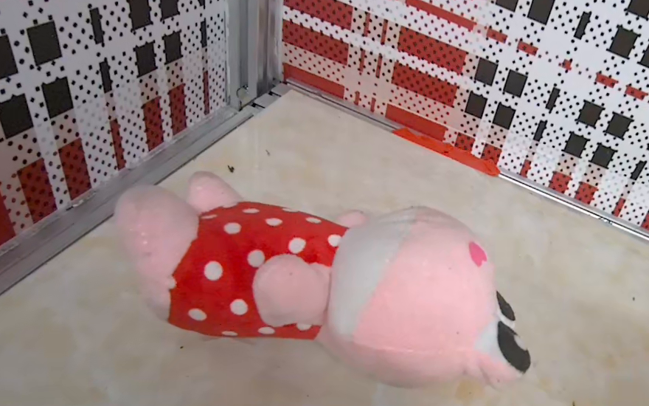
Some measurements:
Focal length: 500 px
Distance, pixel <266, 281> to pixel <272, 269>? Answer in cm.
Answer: 0.6 cm
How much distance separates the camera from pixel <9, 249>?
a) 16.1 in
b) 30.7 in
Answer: a) 16.1 in
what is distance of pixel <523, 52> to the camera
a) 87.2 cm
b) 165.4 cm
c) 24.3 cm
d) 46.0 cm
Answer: d) 46.0 cm
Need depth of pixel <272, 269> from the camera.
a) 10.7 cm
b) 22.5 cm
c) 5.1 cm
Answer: b) 22.5 cm
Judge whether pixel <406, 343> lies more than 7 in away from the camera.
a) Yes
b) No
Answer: a) Yes
